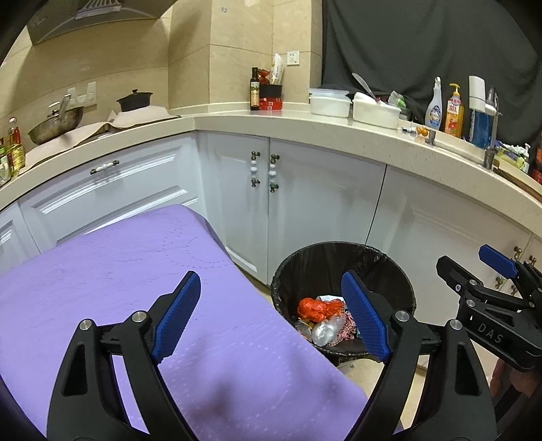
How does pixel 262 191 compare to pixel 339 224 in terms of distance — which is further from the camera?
pixel 262 191

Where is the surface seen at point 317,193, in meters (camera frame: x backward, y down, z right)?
(-0.558, -0.071, 0.122)

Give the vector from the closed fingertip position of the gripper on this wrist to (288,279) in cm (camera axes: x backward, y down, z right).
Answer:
(-28.0, 8.7, 3.2)

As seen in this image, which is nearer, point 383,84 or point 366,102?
point 366,102

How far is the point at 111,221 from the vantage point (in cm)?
62.6

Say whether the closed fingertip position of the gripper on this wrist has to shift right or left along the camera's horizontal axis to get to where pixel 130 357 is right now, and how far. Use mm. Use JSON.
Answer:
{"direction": "left", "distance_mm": 47}

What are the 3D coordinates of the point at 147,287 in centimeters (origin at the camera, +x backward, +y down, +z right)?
(-23.8, 9.3, -17.1)

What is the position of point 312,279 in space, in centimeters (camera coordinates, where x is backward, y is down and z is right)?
(-45.2, 13.4, 9.0)

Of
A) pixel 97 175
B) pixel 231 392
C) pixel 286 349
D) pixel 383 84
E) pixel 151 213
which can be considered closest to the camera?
pixel 231 392

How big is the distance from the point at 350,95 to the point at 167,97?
109.6 cm

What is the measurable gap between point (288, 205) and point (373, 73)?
2.617 feet

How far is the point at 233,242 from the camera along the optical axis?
957 millimetres

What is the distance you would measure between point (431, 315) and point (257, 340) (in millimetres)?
543

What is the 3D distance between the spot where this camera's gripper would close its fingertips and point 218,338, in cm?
12.5

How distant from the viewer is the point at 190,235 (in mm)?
347

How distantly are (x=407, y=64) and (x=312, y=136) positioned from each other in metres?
0.764

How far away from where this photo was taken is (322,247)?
449 millimetres

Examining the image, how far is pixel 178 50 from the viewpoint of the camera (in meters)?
0.832

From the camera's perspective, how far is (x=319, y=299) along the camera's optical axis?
1.463 ft

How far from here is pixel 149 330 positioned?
0.062 meters

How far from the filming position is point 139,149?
63.0 cm

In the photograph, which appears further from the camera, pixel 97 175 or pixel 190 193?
pixel 190 193

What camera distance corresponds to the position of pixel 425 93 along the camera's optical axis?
0.630 m

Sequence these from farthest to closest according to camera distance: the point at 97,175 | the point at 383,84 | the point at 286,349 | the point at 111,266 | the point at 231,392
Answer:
the point at 383,84 → the point at 97,175 → the point at 111,266 → the point at 286,349 → the point at 231,392

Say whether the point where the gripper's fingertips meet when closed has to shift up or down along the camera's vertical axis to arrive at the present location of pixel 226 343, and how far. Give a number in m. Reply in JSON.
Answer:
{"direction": "down", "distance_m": 0.096}

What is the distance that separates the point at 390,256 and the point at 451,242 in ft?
0.562

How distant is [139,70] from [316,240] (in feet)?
4.466
